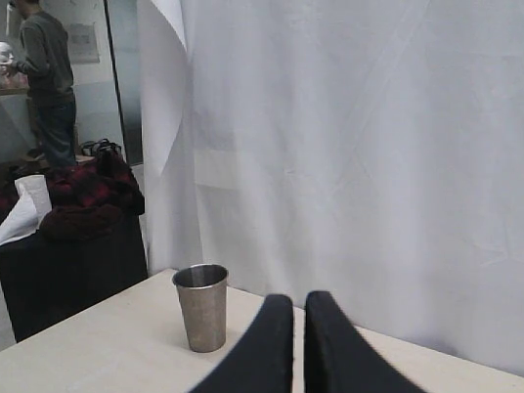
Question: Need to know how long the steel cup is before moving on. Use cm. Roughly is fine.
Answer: I make the steel cup about 15 centimetres.

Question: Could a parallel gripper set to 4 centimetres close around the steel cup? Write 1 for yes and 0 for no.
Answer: 0

